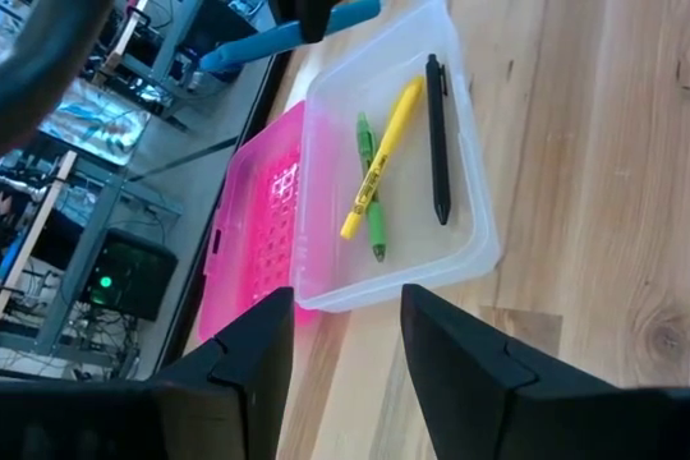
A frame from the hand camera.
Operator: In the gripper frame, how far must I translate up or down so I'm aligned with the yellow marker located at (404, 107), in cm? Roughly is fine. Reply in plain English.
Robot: The TCP, moving up or down in the gripper's frame to center on the yellow marker located at (404, 107), needs to go 4 cm up.
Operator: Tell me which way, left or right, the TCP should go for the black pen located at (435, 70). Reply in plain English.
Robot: The side of the gripper that the black pen located at (435, 70) is on is the right.
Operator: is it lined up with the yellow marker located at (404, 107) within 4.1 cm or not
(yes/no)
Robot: no
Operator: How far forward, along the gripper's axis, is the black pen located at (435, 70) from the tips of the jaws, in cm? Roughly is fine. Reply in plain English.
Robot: In the pointing direction, the distance still to close between the jaws and the black pen located at (435, 70) is 22 cm.
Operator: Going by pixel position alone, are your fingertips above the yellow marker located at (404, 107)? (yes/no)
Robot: No.
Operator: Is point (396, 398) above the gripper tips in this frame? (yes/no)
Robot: No.
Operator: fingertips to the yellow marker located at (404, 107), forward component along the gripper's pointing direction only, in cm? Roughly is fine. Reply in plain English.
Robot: Counting only the direction the gripper points, the yellow marker located at (404, 107) is ahead of the jaw tips by 22 cm.
